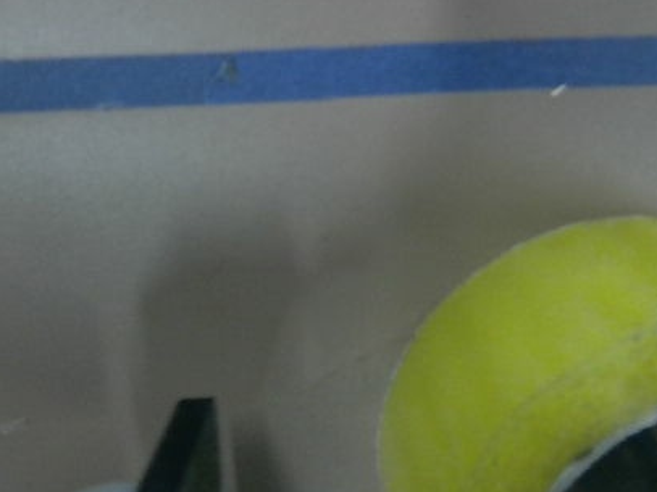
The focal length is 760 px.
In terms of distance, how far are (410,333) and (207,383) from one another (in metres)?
0.05

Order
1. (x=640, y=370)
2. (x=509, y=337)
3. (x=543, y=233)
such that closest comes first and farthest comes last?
(x=640, y=370)
(x=509, y=337)
(x=543, y=233)

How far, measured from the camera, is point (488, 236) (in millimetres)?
161

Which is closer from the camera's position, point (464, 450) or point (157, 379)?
point (464, 450)

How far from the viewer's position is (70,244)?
0.15 meters

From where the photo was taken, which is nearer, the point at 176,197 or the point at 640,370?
the point at 640,370

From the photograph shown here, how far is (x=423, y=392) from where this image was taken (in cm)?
15.1

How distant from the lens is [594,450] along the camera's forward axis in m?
0.12

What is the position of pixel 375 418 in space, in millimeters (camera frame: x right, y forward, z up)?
(11, 172, -39)

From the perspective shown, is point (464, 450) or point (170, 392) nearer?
point (464, 450)

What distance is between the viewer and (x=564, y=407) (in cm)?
12.0

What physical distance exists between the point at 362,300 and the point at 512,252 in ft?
0.11

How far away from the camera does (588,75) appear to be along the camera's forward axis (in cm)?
15.2

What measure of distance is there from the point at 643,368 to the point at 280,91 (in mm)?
83

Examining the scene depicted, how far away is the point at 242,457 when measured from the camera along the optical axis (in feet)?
0.56

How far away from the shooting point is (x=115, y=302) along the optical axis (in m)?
0.16

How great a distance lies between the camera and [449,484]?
0.13 metres

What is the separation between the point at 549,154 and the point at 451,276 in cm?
3.3

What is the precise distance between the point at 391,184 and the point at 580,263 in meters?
0.04

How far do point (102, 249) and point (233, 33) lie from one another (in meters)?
0.05

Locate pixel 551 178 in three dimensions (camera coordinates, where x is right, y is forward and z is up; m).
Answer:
(0.047, 0.158, 0.014)

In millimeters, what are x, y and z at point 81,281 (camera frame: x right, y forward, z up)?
(-50, 156, -7)

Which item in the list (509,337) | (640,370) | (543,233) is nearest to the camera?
(640,370)
